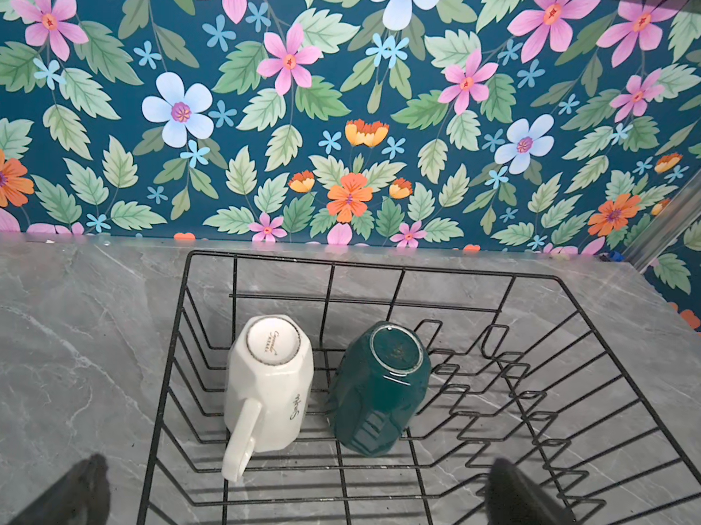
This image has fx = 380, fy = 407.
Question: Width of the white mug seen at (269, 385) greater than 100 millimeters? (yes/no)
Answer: No

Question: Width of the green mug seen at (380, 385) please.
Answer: Roughly 75 millimeters

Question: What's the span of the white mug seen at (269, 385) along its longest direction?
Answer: Roughly 122 millimeters

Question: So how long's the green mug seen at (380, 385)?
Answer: Roughly 125 millimeters

